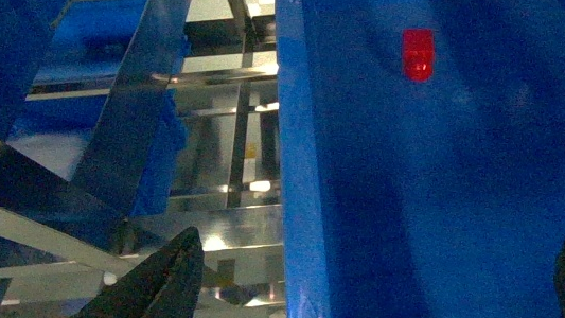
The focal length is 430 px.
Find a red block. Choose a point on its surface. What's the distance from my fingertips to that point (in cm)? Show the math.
Where the fingertips would meet: at (377, 243), depth ≈ 10.1 cm
Red block: at (417, 54), depth ≈ 45.3 cm
Ahead = object depth - fingertip depth = 45.3 - 10.1 = 35.2 cm
Right of the fingertips ≈ 7.4 cm
Down from the fingertips ≈ -12.2 cm
Distance = sqrt(ahead^2 + right^2 + down^2) = sqrt(35.2^2 + 7.4^2 + (-12.2)^2) = 38.0 cm
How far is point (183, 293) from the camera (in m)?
0.09
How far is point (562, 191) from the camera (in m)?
0.38
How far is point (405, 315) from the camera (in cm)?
32.1
